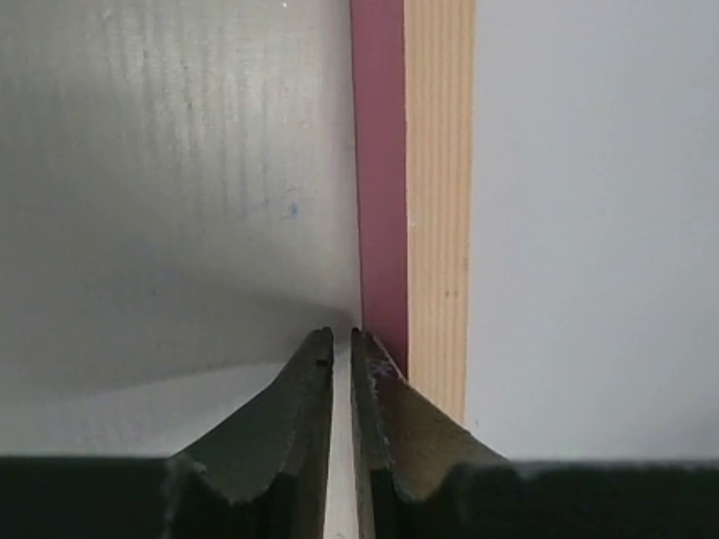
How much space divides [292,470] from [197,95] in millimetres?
66

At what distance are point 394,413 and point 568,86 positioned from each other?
91 millimetres

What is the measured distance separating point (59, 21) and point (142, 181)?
2.7 cm

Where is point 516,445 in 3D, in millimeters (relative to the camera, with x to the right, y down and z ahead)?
(42, 47, 179)

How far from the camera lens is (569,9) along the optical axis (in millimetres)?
143

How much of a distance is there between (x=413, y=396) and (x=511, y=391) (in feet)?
0.247

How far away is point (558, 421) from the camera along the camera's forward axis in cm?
18.3

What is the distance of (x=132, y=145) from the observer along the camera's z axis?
0.109 meters

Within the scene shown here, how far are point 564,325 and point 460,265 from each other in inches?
1.94

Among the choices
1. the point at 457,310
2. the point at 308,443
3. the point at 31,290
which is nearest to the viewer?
the point at 308,443

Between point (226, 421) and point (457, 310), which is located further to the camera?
point (457, 310)

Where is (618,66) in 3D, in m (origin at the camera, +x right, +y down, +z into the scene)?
(0.059, -0.047, 0.153)

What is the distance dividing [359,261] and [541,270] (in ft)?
0.168

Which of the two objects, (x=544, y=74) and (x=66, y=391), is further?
(x=544, y=74)

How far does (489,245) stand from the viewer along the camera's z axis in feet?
0.503

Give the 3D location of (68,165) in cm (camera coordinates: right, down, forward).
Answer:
(-4.7, -1.7, 10.6)

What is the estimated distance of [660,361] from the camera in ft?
0.633

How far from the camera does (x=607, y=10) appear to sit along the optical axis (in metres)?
0.147

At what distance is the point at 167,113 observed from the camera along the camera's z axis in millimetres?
109

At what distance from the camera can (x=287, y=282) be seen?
12.9cm

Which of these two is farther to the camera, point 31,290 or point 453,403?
point 453,403

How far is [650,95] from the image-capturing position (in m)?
0.161

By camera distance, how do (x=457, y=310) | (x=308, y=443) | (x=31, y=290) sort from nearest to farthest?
(x=308, y=443), (x=31, y=290), (x=457, y=310)
